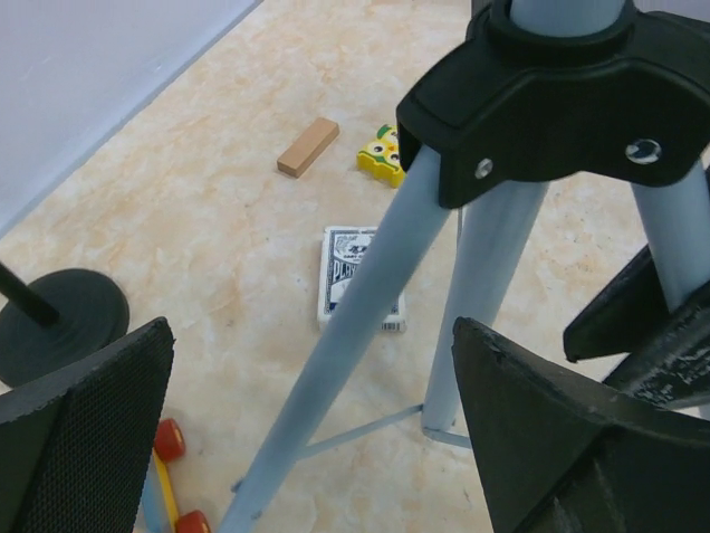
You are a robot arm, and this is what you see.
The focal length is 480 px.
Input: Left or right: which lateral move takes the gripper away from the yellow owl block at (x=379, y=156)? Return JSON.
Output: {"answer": "left"}
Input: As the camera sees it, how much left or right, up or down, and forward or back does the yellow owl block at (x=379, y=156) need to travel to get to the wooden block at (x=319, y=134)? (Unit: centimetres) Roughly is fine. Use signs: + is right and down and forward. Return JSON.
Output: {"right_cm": -5, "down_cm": -3, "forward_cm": 4}
